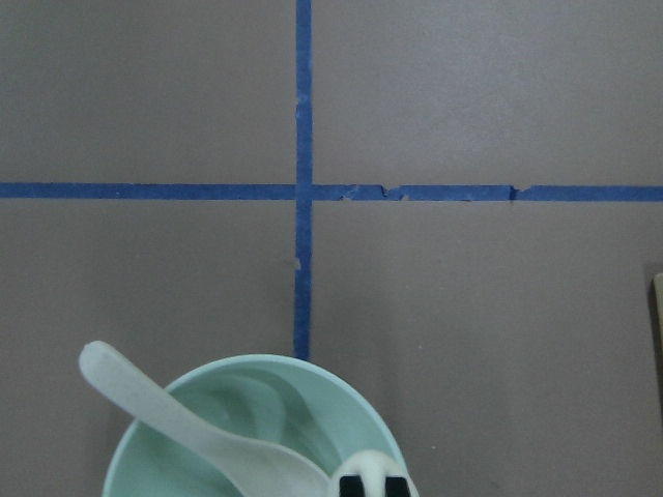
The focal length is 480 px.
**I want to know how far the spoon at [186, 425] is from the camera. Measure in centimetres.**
About 21.8 cm.

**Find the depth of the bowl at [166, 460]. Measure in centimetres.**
I'd estimate 23.2 cm.

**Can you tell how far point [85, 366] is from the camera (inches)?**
I'd say 8.4 in.

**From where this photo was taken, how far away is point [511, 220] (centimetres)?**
Roughly 28.7 cm.

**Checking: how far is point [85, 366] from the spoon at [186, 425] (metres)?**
I get 0.052 m.

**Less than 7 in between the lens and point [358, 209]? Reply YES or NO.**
NO

